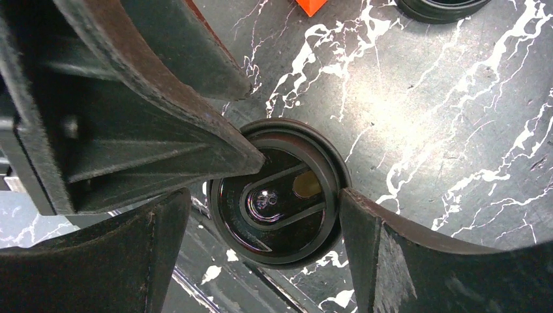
From this vantage point, how far off is point (60, 288)? Give it in mm. A rough figure will do. 61 mm from the camera.
From this vantage point, how far off is the black lid at (287, 215)? Give it in mm. A rough figure will do. 154 mm from the camera.
From this vantage point, how far off is point (45, 229)? Give it in mm. A rough figure will do. 351 mm from the camera.
From this vantage point, how far off is point (164, 199)? Give it in mm. A rough figure will do. 123 mm from the camera.
From this vantage point, how far off is point (32, 216)? Give it in mm. A rough figure will do. 353 mm from the camera.
From this vantage point, how far off is point (233, 144)? Give it in mm. A rough figure will do. 114 mm from the camera.
From the camera, how far is point (313, 259)? Give it in mm. A rough figure will do. Roughly 159 mm from the viewpoint.
